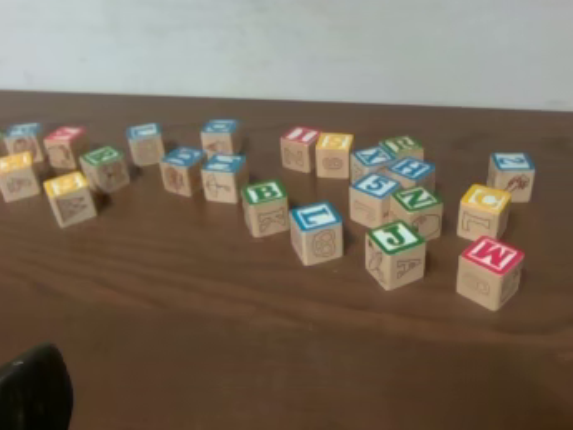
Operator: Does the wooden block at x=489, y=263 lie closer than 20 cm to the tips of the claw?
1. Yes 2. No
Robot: 2. No
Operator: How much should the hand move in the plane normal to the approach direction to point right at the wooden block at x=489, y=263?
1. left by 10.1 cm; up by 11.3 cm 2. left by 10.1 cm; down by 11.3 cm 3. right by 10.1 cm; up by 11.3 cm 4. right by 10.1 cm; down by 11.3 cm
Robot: 4. right by 10.1 cm; down by 11.3 cm
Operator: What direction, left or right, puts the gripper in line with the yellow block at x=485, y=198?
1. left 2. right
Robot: 2. right
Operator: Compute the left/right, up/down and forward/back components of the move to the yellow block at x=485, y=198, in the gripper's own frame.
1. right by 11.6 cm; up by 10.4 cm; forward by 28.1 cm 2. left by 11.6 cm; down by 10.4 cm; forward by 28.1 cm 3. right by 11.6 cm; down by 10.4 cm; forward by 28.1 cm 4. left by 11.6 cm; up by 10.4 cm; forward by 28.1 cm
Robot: 3. right by 11.6 cm; down by 10.4 cm; forward by 28.1 cm
